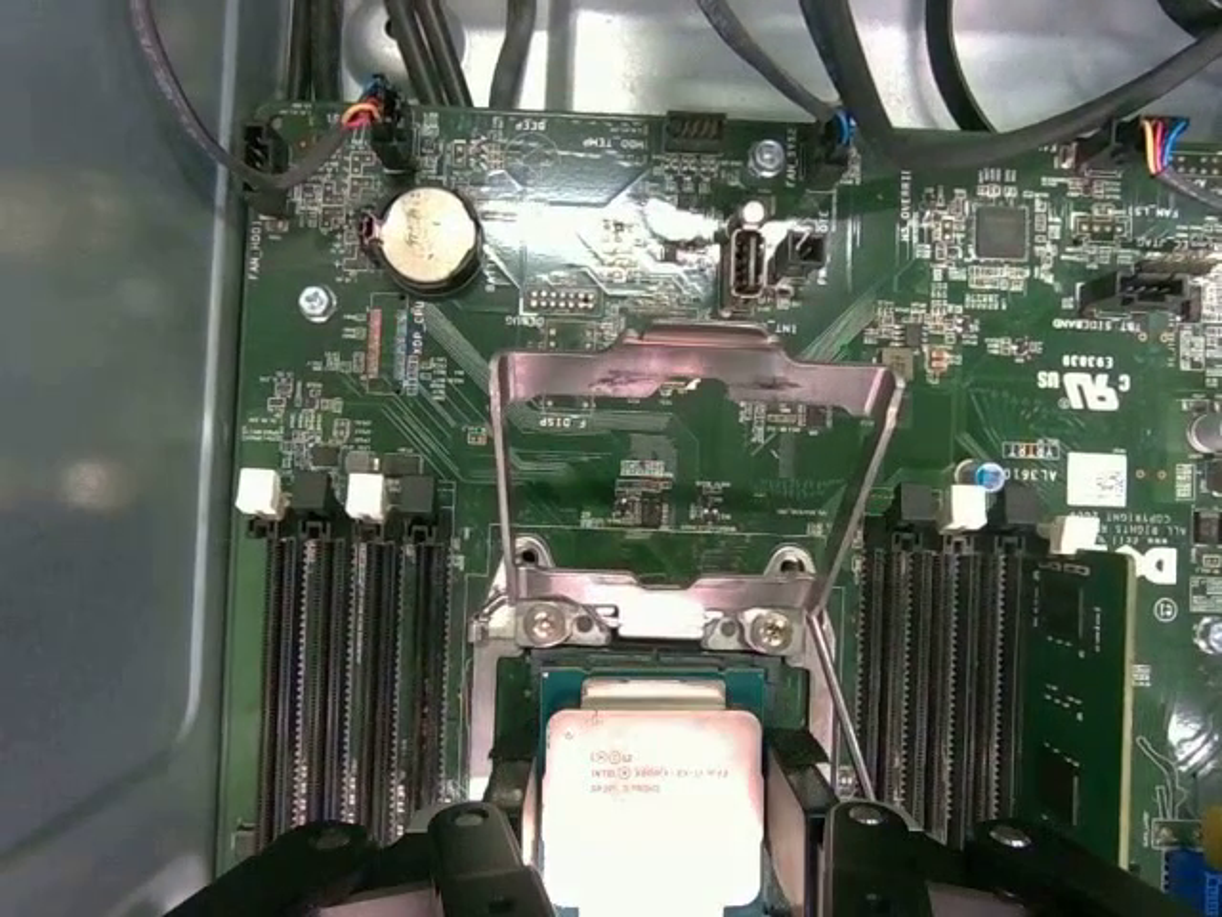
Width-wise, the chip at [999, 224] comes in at 1 cm.
